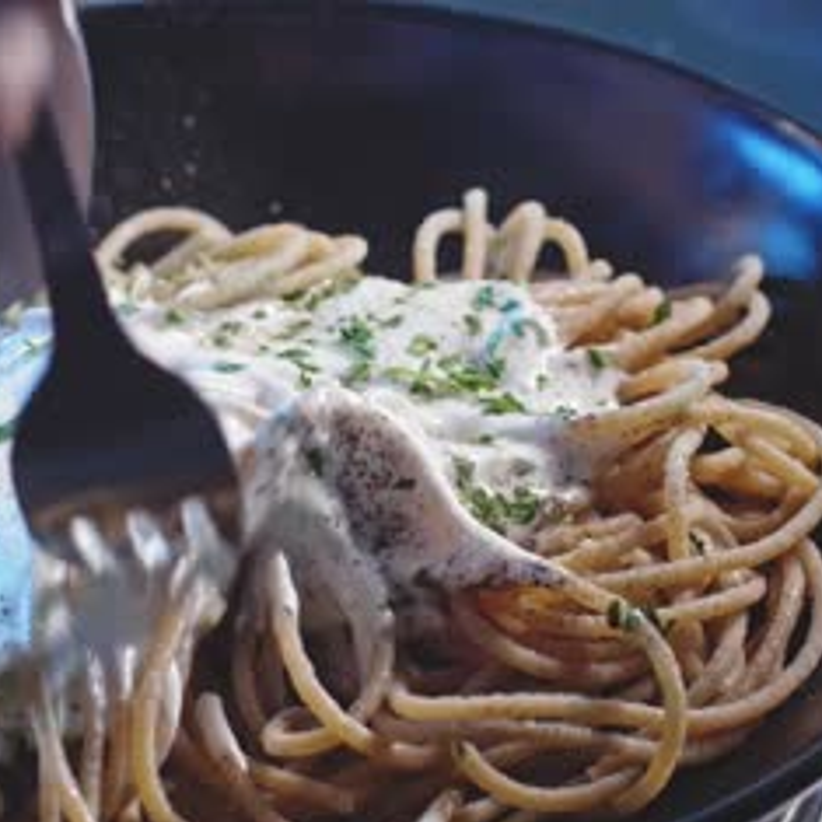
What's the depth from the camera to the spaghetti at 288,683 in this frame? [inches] Around 15.3 inches.
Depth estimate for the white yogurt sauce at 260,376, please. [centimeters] Around 40.0 centimeters.
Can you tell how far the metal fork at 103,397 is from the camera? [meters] Around 0.363 meters.
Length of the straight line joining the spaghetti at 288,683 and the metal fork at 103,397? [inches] Around 2.0 inches.
